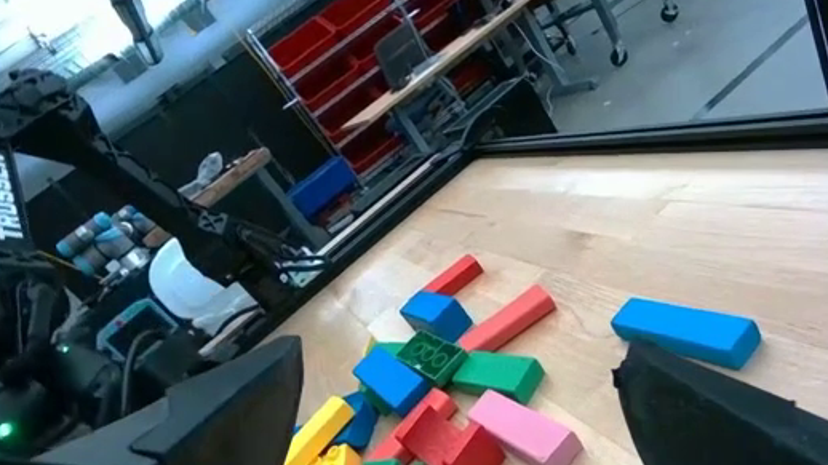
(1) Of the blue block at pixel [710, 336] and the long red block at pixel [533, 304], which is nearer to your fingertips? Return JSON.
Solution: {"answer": "blue block"}
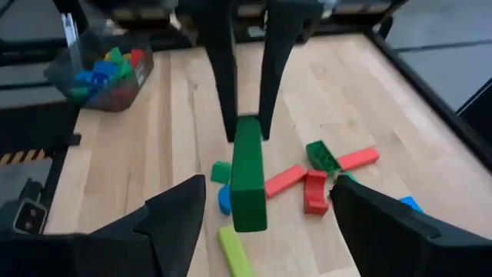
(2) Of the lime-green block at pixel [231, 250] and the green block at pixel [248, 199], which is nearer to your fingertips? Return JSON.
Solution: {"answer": "green block"}
